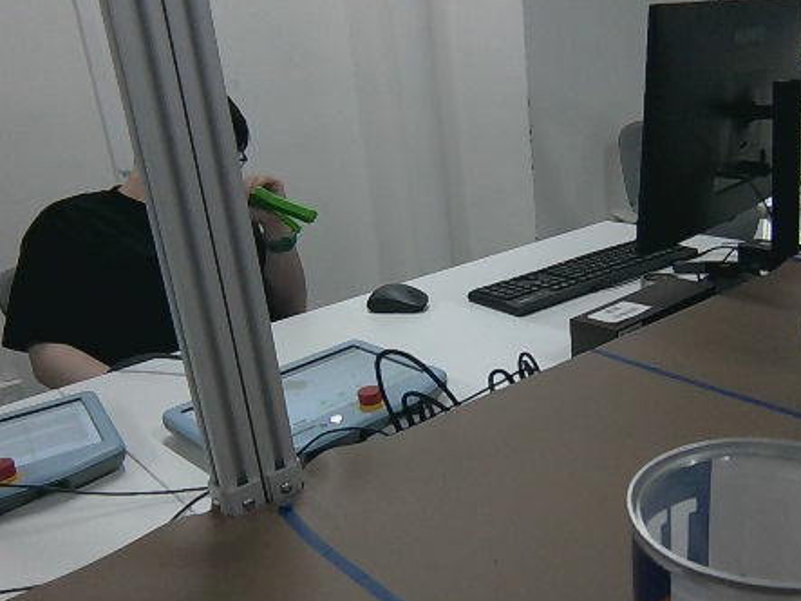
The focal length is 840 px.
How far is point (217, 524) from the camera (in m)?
0.64
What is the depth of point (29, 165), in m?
2.22
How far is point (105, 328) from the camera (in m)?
1.54
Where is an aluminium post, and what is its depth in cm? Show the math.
Pixel: (185, 214)
Endpoints: (150, 221), (247, 199)
Apparent size = √((247 − 150)² + (221 − 199)²) = 99 px
Real size ≈ 6.6 cm
Distance from the camera = focal length × real size / apparent size = 840 × 6.6 / 99 = 56.0 cm
